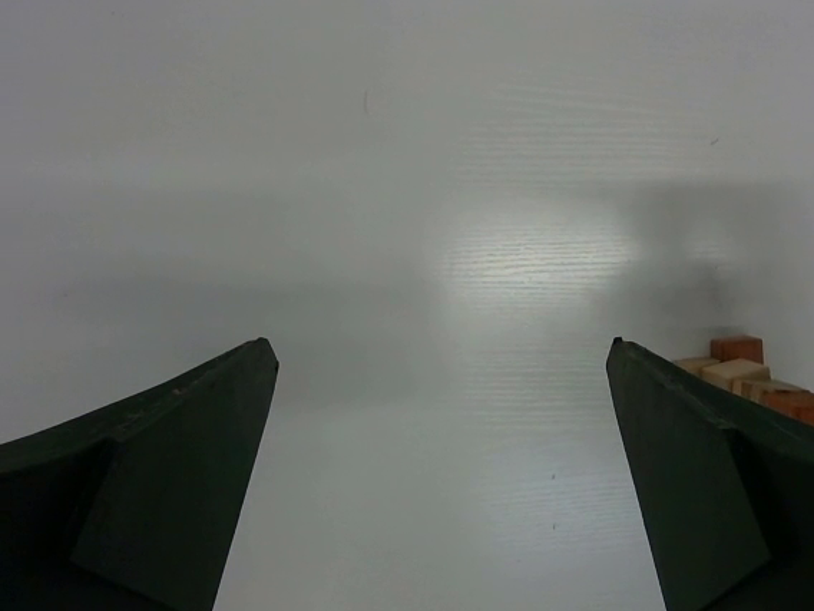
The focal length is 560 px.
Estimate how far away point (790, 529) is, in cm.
6.6
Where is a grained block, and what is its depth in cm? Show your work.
Location: (731, 346)
Edges: (711, 346), (762, 350)
Apparent size = sqrt((762 - 711)^2 + (350 - 346)^2) = 51 px
Physical size: about 3.3 cm
Depth = focal length * physical size / apparent size = 560 * 3.3 / 51 = 36.2 cm
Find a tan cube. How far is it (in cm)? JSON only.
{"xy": [747, 370], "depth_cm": 34.5}
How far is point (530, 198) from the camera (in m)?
0.363
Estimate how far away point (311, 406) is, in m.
0.352
